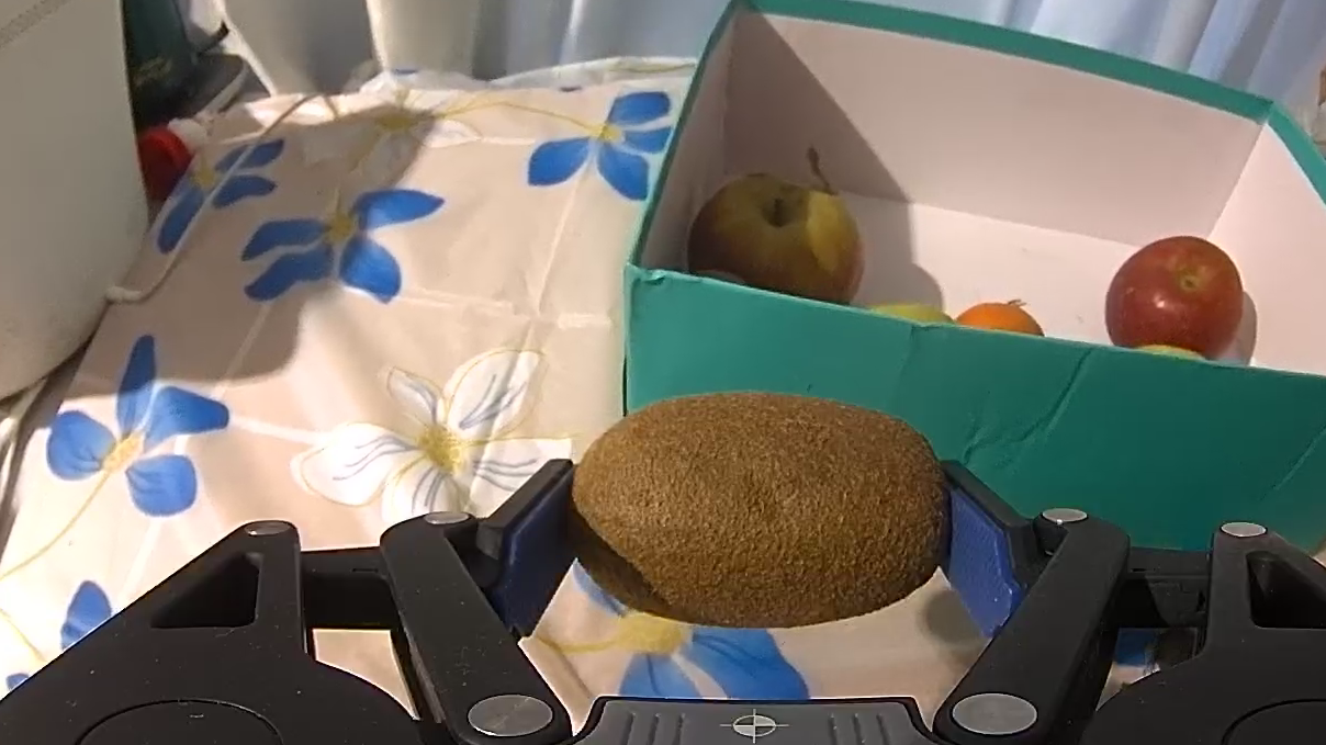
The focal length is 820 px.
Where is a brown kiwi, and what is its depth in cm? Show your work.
Location: (733, 507)
Edges: (574, 510), (944, 510)
Size in the image = 944 - 574 = 370 px
Real size ~ 5.7 cm
Distance = focal length * real size / size in the image = 820 * 5.7 / 370 = 12.6 cm
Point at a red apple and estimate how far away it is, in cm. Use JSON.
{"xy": [1178, 290], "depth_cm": 32.3}
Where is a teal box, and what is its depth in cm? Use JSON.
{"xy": [996, 166], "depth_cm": 40.1}
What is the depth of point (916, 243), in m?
0.40
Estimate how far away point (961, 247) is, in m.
0.40
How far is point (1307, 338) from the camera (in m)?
0.31
